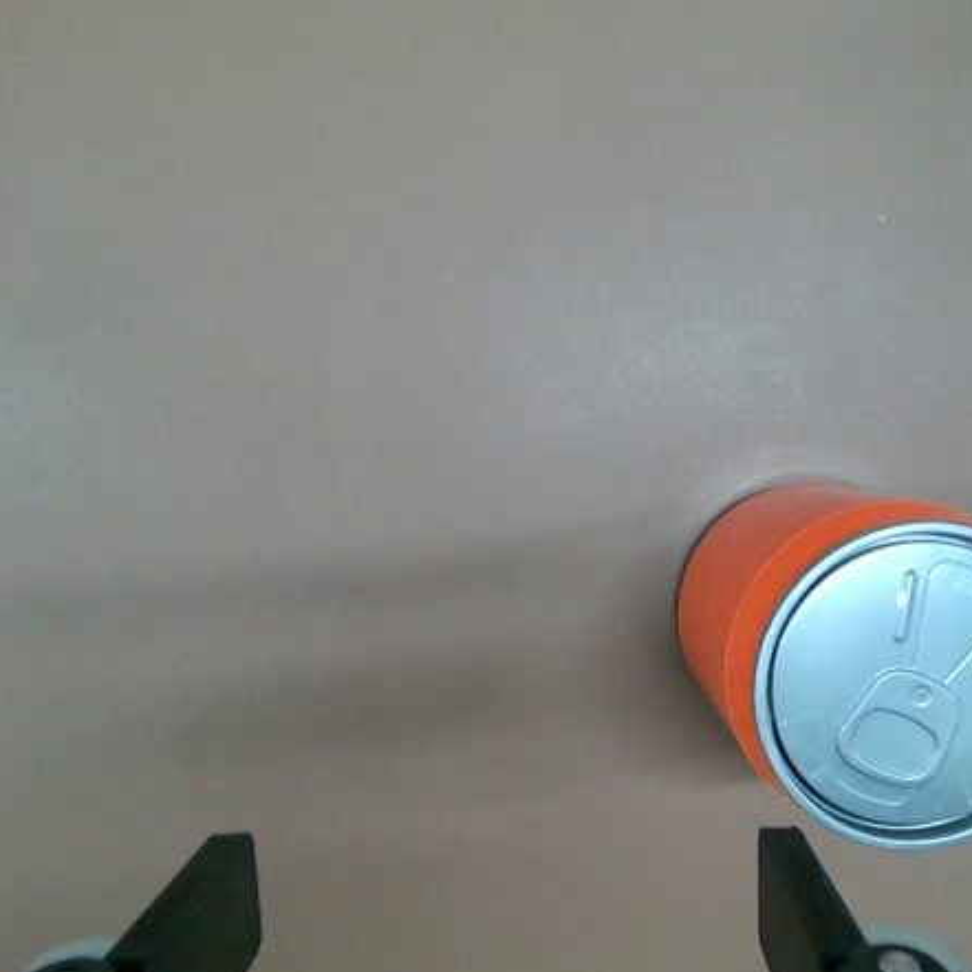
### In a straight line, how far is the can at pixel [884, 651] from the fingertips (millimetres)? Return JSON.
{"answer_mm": 303}

